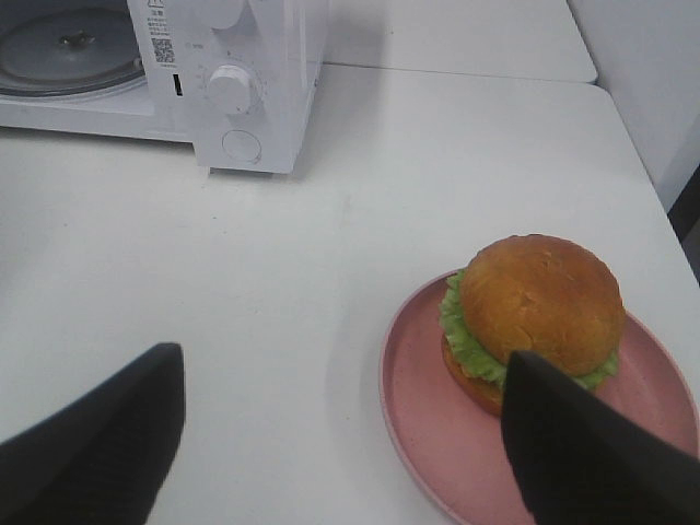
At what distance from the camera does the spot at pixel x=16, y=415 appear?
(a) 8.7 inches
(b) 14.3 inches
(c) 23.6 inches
b
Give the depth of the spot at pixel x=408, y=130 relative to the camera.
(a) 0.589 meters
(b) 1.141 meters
a
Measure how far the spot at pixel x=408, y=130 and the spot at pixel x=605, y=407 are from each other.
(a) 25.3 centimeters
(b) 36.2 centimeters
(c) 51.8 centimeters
c
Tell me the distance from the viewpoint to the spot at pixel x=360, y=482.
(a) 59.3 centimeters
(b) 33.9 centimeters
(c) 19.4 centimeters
b
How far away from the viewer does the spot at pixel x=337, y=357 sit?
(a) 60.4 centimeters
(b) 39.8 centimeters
b
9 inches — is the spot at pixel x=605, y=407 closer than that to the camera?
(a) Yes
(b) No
a
